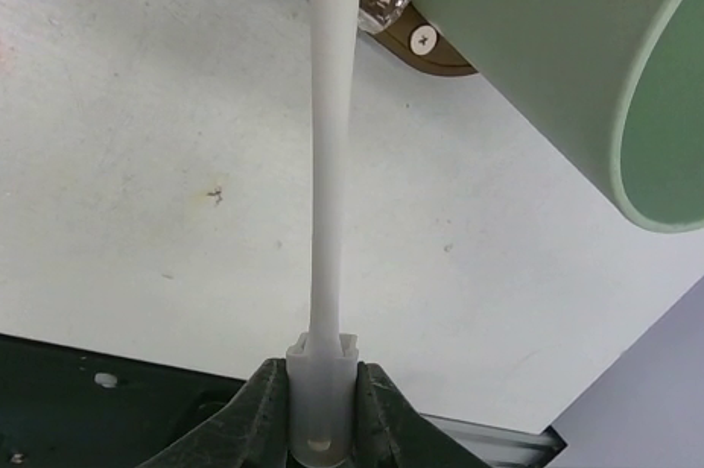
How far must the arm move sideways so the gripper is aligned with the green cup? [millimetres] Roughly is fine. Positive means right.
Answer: +104
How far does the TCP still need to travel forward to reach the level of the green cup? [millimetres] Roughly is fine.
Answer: 90
